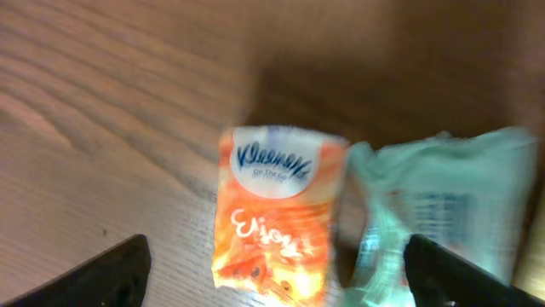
Operator: Does the direction the gripper faces take it within 0.01 metres of the orange packet @ (281, 161)? Write 1 for yes and 0 for no.
Robot: 0
Operator: The teal packet @ (479, 174): left or right of the hand?
Robot: Right.
Operator: What distance separates the orange packet @ (281, 161) from the camera?
Robot: Roughly 0.106 metres.
